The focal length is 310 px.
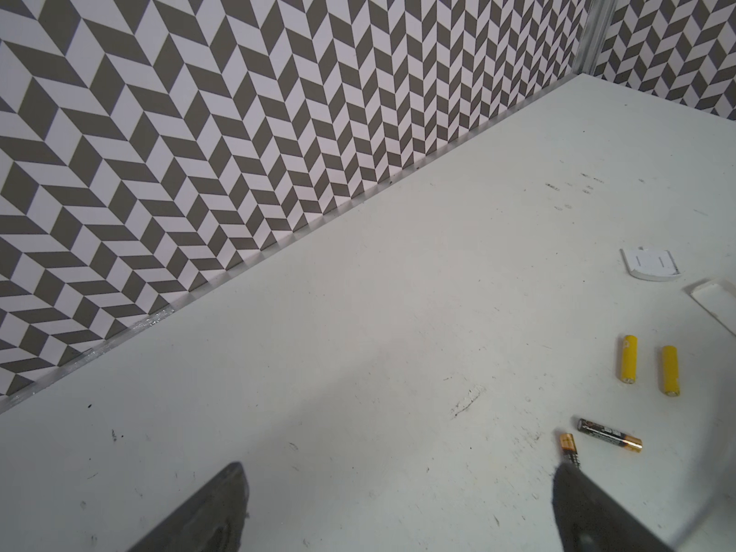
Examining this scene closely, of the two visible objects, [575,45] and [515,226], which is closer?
[515,226]

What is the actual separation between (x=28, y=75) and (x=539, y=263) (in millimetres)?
469

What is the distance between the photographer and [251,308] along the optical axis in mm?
369

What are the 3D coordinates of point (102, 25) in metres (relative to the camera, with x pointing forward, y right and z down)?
(0.275, -0.201, -0.177)

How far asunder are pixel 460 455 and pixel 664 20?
732 millimetres

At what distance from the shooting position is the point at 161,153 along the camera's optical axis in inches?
13.16

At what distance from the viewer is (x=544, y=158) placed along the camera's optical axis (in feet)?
1.499

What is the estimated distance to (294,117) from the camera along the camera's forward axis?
1.266 ft

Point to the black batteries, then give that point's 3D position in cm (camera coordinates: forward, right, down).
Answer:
[609, 433], at (22.1, 19.1, 11.6)

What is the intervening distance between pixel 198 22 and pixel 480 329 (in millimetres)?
364

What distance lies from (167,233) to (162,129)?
10.4cm

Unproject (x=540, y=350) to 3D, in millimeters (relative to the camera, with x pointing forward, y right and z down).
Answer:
(280, 166, 67)

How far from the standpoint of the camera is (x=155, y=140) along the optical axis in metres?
0.327

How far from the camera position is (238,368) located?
0.323 metres

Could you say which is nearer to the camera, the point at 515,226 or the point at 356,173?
the point at 515,226

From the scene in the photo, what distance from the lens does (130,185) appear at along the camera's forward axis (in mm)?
334

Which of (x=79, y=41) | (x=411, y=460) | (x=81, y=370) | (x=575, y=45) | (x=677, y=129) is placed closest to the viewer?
(x=411, y=460)

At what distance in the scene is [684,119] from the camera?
18.32 inches
